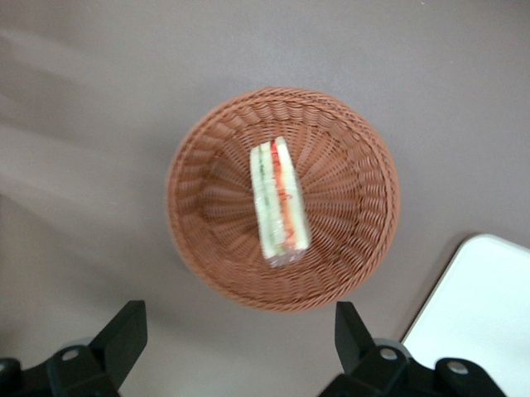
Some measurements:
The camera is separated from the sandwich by 356 mm.
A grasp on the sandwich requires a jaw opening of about 54 mm.
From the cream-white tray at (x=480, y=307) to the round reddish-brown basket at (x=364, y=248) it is 226 mm.
